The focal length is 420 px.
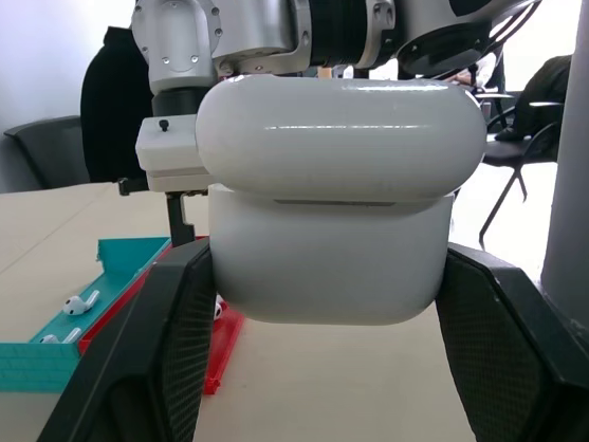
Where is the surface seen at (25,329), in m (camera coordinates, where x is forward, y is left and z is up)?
(0.343, 0.222, -0.090)

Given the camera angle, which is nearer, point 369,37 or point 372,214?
point 372,214

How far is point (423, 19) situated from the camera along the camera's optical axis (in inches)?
10.48

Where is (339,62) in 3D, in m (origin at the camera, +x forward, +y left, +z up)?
(0.291, -0.032, 0.110)

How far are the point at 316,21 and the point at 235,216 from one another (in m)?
0.224

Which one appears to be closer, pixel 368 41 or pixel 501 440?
pixel 501 440

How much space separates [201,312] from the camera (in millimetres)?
81

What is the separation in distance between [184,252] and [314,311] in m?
0.030

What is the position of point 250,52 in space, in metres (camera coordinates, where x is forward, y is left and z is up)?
(0.257, 0.027, 0.104)

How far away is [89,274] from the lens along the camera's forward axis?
1.431 feet

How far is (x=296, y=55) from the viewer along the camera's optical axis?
10.60 inches

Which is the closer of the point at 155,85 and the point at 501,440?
the point at 501,440

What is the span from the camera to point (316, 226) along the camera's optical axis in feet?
0.269

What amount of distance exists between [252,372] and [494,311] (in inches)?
8.77

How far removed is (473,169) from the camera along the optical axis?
0.247 ft

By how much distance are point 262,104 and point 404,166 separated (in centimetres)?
2.7

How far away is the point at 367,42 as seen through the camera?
0.278m

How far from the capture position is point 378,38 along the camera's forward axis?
277 mm

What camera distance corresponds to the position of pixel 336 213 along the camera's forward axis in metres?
0.081

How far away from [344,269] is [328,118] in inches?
1.17
